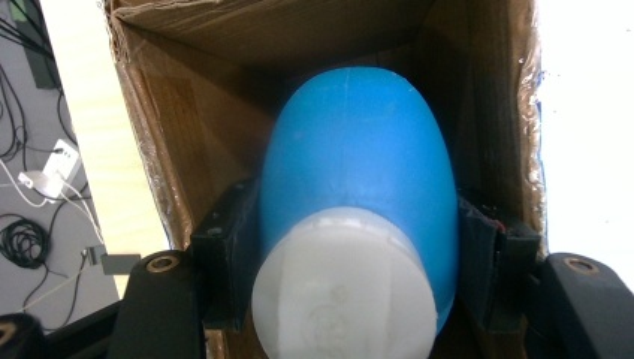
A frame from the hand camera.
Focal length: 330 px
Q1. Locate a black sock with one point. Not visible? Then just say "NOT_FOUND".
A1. NOT_FOUND

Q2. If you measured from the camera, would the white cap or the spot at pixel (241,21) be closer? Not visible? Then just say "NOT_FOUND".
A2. In the comparison between the white cap and the spot at pixel (241,21), the closer to the camera is the white cap.

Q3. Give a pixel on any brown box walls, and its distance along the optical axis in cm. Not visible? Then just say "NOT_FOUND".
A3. (171,150), 9.4cm

